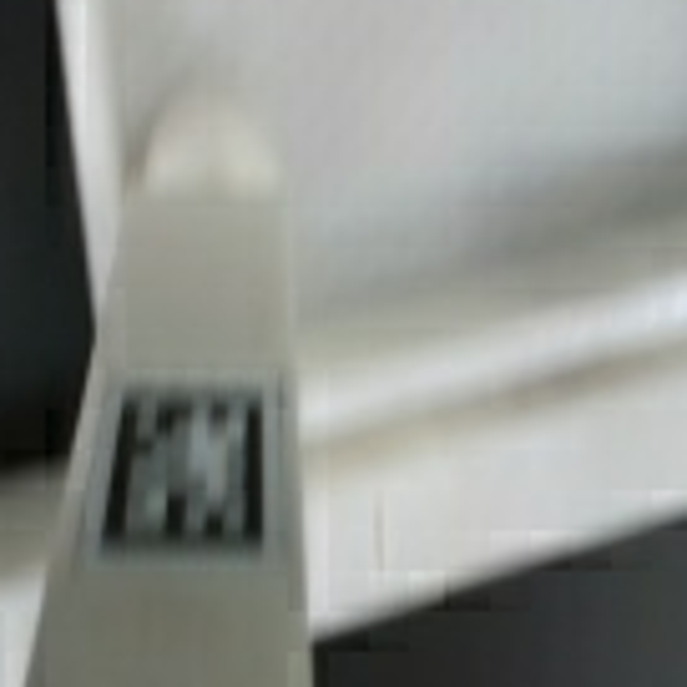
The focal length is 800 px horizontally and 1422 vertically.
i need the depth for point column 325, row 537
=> 18.8cm
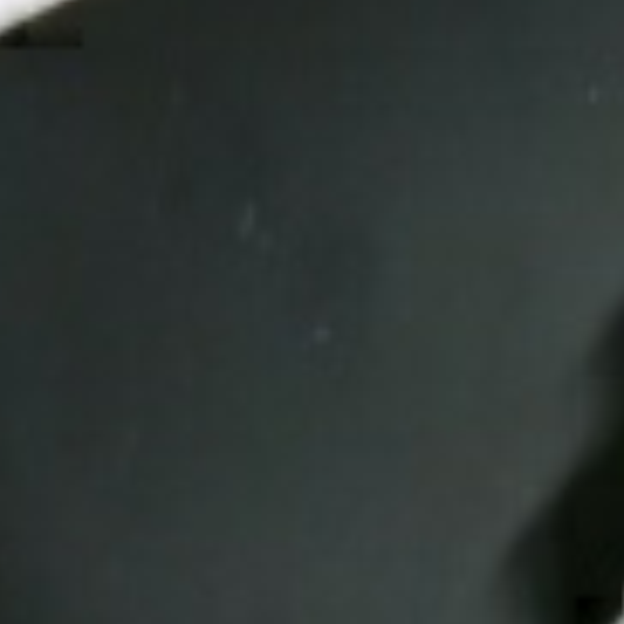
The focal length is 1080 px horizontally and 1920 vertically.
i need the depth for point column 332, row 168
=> 17.1cm
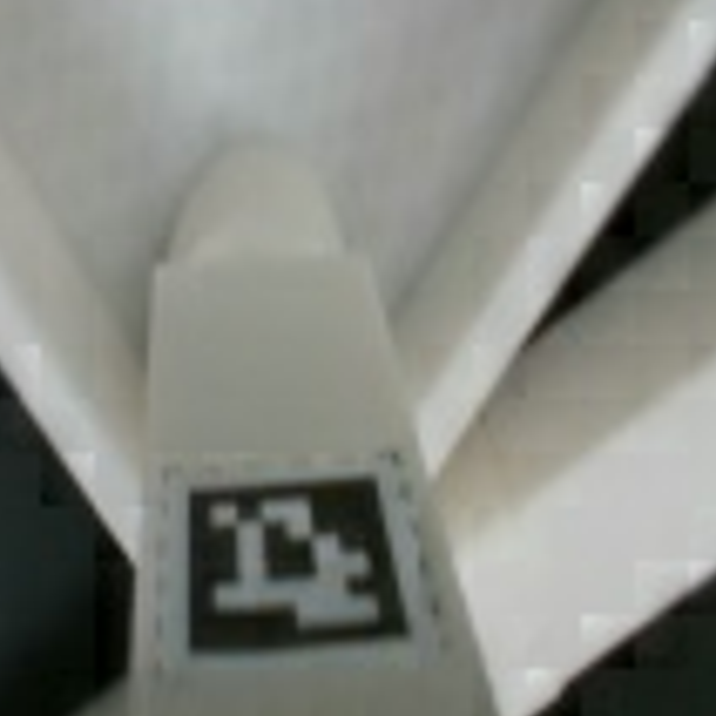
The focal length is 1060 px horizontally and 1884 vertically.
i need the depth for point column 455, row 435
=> 17.8cm
